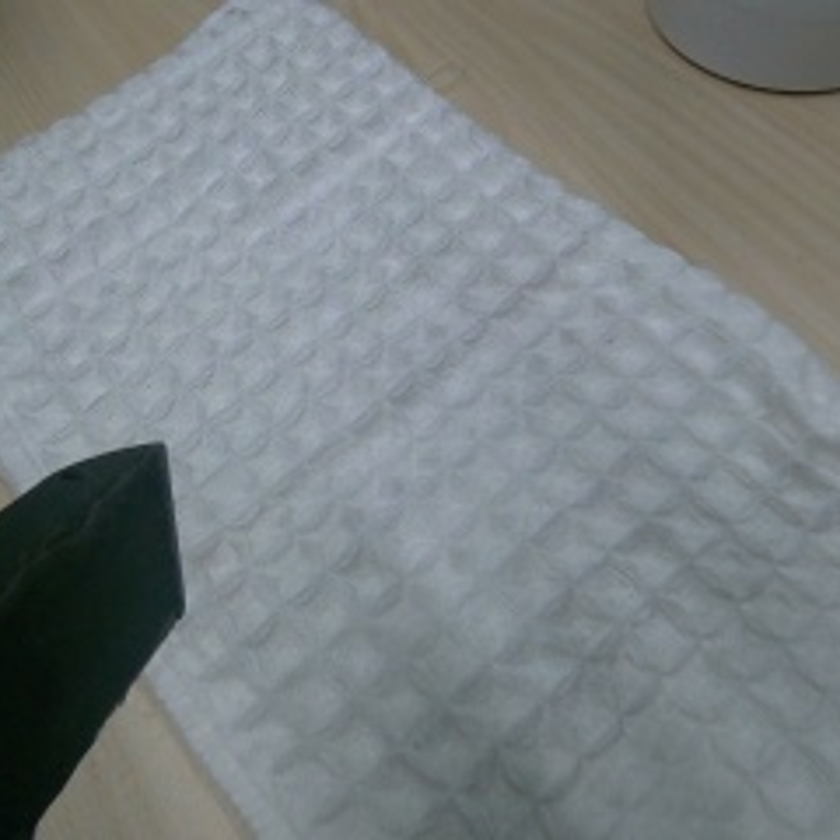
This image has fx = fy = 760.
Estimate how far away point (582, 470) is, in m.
0.167
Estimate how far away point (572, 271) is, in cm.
18.8
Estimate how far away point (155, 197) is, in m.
0.206
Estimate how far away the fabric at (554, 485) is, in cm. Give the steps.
Physical size ≈ 15.2 cm
Edges: (189, 741), (780, 329)
Size in the image = √((780 − 189)² + (741 − 329)²) = 720 px
Depth = focal length × physical size / size in the image = 760 × 15.2 / 720 = 16.0 cm
